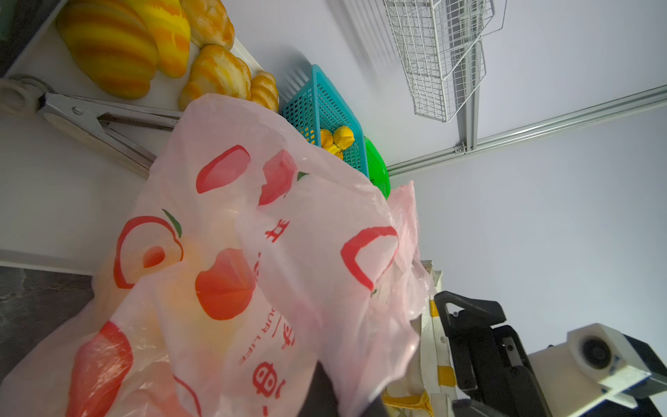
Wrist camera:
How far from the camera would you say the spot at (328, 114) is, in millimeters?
574 millimeters.

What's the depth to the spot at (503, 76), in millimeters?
553 millimeters.

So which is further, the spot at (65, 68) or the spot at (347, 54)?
The spot at (347, 54).

